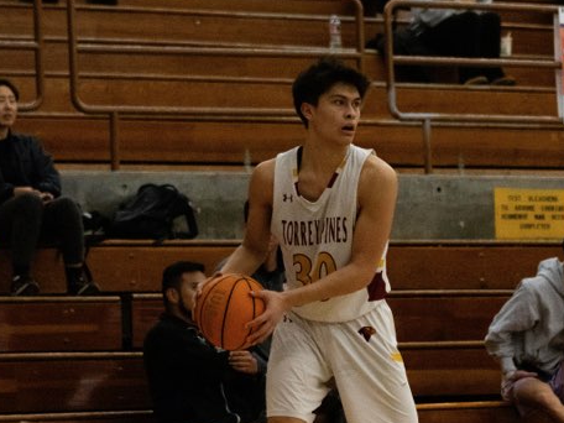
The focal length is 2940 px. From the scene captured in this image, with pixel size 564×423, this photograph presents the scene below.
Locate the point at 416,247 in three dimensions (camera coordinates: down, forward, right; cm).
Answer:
(19, 1559, 71)

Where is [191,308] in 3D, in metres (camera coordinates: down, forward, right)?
(0.41, 12.40, -0.38)

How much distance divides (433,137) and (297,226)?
724 centimetres

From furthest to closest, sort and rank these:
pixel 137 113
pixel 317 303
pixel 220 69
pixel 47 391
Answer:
pixel 220 69 → pixel 137 113 → pixel 47 391 → pixel 317 303

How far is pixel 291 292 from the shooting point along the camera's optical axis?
32.4 ft

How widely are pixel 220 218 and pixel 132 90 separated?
1676 millimetres

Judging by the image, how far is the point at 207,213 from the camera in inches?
625

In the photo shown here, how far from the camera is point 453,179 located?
16.7 m

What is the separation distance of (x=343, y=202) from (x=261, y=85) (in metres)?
7.43

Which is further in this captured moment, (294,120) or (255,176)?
(294,120)

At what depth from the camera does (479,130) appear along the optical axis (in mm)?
17942

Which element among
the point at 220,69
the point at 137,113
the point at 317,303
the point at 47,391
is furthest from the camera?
the point at 220,69

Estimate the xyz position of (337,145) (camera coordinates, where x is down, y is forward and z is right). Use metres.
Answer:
(-0.23, 10.37, 0.19)

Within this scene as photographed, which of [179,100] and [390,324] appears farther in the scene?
[179,100]

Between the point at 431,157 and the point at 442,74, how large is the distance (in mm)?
2301

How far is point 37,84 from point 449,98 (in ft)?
11.7

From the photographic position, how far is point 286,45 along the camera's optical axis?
19611 mm

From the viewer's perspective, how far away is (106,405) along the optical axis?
13.1 m

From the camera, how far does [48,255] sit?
14565mm

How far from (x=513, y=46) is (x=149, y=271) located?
6953mm

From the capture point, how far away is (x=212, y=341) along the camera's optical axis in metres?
9.92

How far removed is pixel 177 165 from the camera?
16853mm

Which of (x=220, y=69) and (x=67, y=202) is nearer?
(x=67, y=202)
